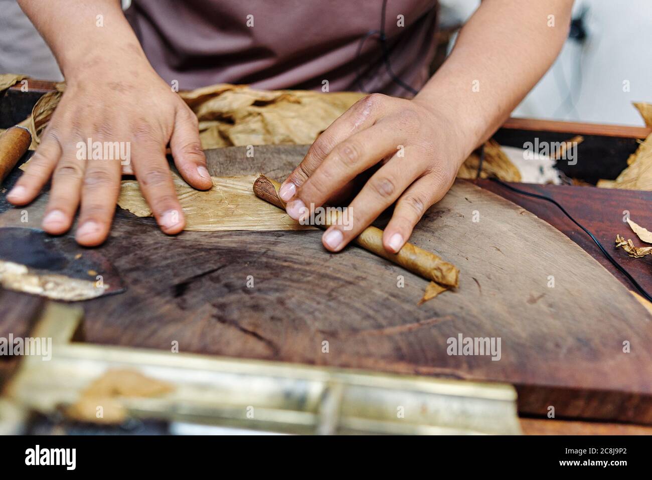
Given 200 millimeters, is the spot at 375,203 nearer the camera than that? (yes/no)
no

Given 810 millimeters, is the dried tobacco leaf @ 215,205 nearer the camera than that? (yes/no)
yes

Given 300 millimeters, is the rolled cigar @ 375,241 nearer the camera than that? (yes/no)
no

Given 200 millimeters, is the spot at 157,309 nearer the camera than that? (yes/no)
no

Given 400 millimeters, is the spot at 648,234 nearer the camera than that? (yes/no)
no

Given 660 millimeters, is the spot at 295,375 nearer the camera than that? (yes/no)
yes

